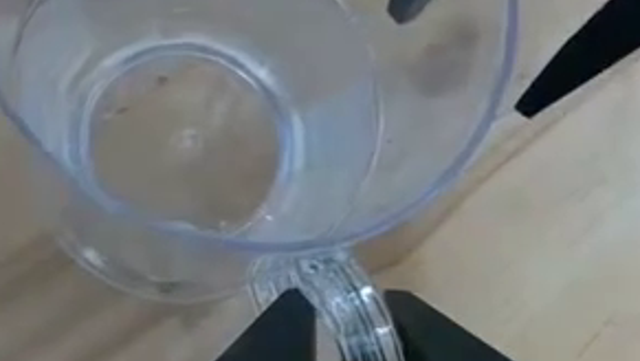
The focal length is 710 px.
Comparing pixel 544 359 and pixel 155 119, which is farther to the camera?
pixel 544 359

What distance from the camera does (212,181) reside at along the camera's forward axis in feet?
0.565

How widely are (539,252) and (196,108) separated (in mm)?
105

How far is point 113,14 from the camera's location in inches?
6.90

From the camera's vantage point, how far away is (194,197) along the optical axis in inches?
6.66

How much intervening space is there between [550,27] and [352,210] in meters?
0.104

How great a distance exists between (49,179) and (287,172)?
57mm

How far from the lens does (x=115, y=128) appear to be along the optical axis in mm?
167

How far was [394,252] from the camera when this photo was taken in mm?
187

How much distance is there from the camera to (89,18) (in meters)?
0.172

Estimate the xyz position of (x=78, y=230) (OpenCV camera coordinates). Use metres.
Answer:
(-0.055, 0.011, 0.158)

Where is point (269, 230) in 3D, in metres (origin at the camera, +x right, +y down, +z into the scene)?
(-0.013, 0.012, 0.176)

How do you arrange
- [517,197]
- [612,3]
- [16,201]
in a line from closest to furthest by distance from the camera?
[612,3]
[16,201]
[517,197]

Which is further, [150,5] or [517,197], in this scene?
[517,197]

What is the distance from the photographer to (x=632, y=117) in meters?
0.239

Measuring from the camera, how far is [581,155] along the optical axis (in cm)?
22.5

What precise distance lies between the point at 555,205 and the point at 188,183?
0.111m
